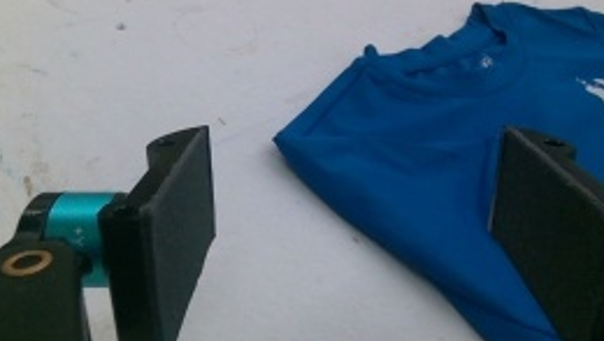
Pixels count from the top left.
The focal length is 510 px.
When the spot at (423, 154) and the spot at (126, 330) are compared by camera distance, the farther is the spot at (423, 154).
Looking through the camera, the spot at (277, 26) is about 317 mm away.
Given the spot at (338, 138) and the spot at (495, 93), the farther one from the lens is the spot at (495, 93).
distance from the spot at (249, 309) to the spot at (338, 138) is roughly 96 mm
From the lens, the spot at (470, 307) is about 181 mm away.
